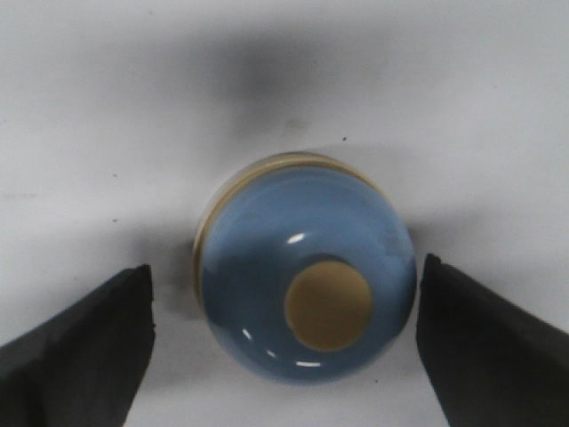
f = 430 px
(1) Tell me how wide the bell is. Report lengths in cm. Format: JSON
Solution: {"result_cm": 5.5}
(2) Tell me the distance from the camera to the bell. Report lengths in cm. Format: JSON
Solution: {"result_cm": 9.7}
